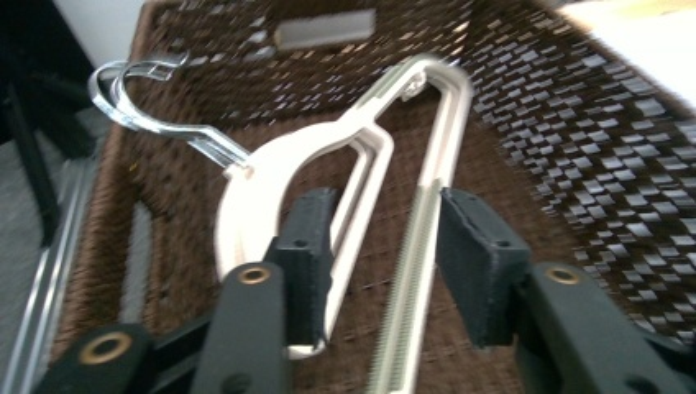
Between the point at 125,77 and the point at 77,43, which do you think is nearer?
the point at 125,77

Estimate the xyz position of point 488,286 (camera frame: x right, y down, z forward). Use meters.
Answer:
(0.029, 0.019, 0.075)

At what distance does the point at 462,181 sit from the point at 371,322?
0.448ft

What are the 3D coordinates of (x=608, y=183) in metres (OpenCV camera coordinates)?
(0.154, -0.008, 0.210)

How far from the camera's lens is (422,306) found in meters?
0.23

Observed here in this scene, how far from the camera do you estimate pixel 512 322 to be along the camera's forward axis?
0.08m

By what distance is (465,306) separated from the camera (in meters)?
0.09

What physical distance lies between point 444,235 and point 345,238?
0.517 feet

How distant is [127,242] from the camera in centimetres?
15.4

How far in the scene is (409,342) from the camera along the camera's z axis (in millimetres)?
215

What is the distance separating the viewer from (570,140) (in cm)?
23.1

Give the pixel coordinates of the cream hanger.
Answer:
[256, 187]

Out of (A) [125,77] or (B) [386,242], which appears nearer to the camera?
(A) [125,77]

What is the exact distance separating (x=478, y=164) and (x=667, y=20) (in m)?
0.37

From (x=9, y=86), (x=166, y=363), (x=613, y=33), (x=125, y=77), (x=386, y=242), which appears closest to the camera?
(x=166, y=363)

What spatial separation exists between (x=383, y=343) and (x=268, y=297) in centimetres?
17.6

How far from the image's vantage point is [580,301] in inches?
2.45

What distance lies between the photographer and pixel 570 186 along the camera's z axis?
0.790 feet
